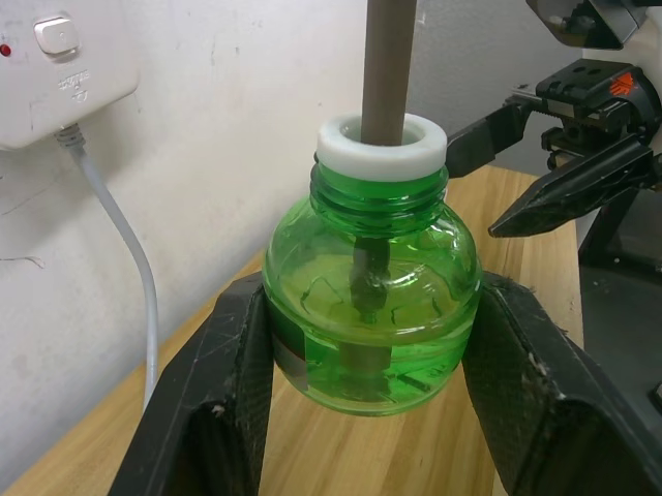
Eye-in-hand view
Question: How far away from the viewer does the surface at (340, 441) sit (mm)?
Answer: The depth is 251 mm.

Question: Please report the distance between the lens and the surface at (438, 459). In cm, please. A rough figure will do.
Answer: 24 cm or so.

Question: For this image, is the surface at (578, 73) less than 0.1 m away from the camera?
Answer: Nope

